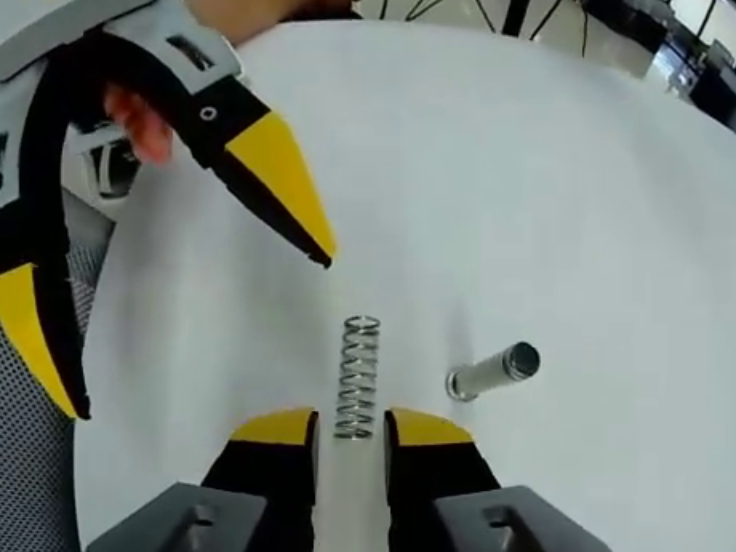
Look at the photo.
Along the viewing direction, how far away is the pin at pixel x=495, y=367 (centimeters)? A rough figure will do. Write numbers in words. ten centimetres
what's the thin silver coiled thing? it's a metal coil spring.
Please tell me the depth of pixel x=100, y=365 as seen from the camera. Report lengths in centimeters. A rough figure will do. Write numbers in words. thirteen centimetres
Pixel x=152, y=194 and the spring at pixel x=357, y=373: which of them is farther from the lens? pixel x=152, y=194
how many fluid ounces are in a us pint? there are 16 us fluid ounces in a us pint.
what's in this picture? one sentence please a round white table with a couple of small metal parts on it, seen between black and yellow gripper jaws, with another similar gripper and part of a person's hand at the upper left.
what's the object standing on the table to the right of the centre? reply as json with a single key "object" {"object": "metal pin"}
